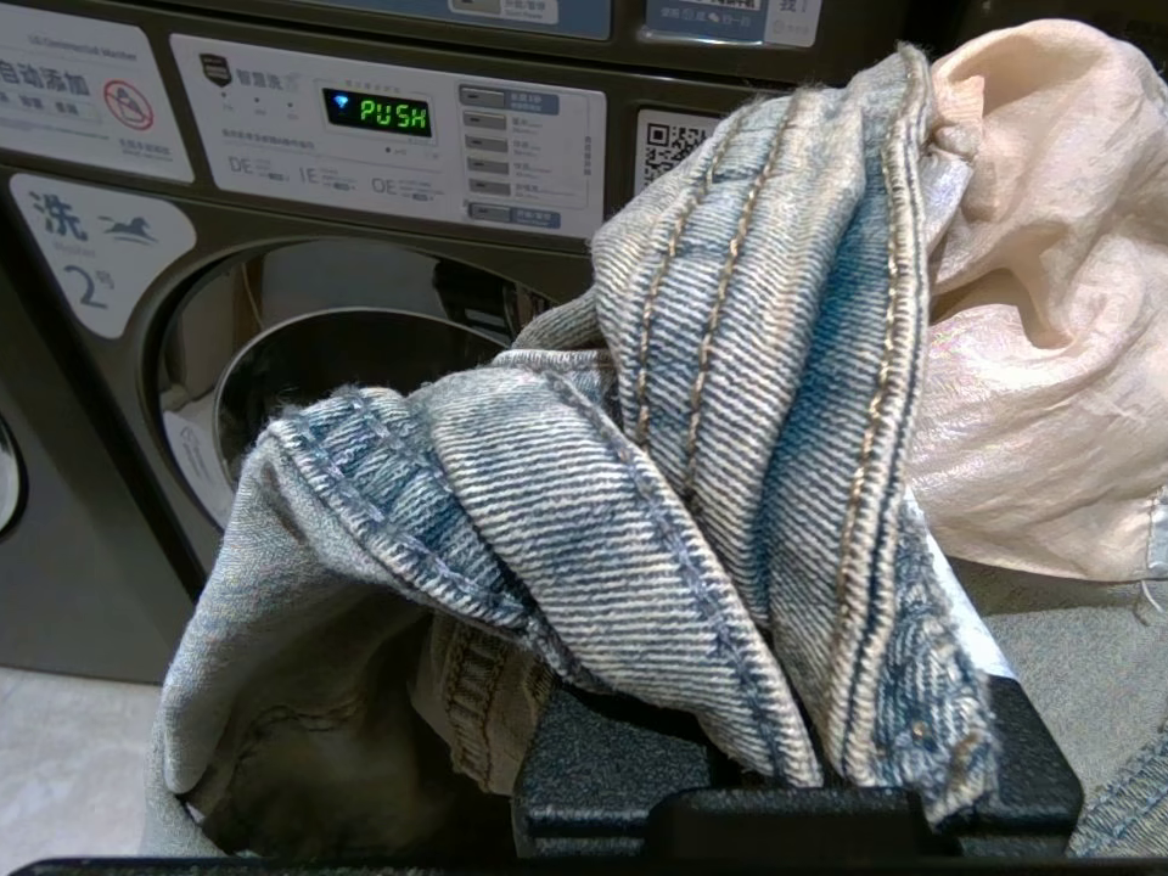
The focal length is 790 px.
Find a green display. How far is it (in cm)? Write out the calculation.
Pixel: (357, 111)
Endpoints: (325, 105), (430, 120)
Size in the image = sqrt((430 - 325)^2 + (120 - 105)^2) = 106 px
Actual size: about 6.9 cm
Distance from the camera = focal length * actual size / size in the image = 790 * 6.9 / 106 = 51.4 cm
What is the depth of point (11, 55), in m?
0.516
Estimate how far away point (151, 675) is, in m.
1.167
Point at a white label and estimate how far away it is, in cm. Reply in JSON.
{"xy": [113, 235], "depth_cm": 60.6}
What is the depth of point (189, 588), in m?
1.056
